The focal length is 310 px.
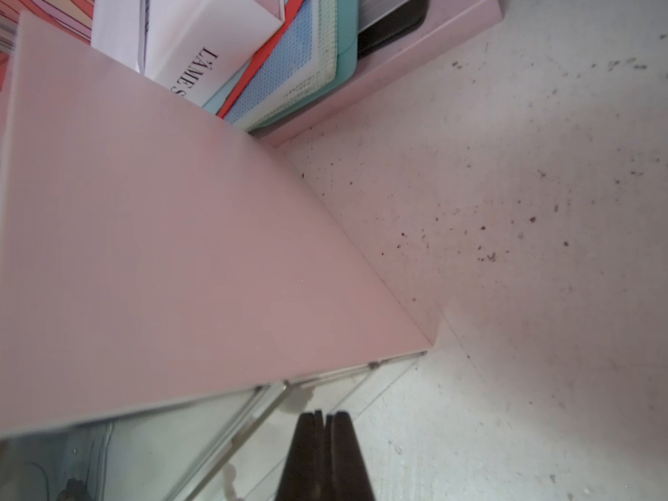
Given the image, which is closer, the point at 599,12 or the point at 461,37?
the point at 599,12

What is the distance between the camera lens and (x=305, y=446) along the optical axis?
78mm

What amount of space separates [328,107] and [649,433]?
19.9cm

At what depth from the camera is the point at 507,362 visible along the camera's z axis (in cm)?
13.0

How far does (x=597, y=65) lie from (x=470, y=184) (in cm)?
6.0

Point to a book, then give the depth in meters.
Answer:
[188, 68], 0.217 meters

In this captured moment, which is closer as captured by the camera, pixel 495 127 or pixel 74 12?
pixel 495 127

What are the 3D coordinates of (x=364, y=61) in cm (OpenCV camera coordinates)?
(1.6, -9.7, 17.3)

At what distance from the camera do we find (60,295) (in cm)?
6.0

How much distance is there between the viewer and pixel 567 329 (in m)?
0.120

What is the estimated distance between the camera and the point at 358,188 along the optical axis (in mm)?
189

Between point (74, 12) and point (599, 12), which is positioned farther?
point (74, 12)

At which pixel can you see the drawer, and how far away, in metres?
(163, 238), 0.088 metres

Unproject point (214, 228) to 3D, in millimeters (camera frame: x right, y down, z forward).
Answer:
(-41, -7, 108)

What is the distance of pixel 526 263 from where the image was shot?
13.1 centimetres

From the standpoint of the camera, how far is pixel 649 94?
0.115 meters

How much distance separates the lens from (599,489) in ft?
0.355

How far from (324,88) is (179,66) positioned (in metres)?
0.117

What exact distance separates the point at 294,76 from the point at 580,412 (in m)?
0.197
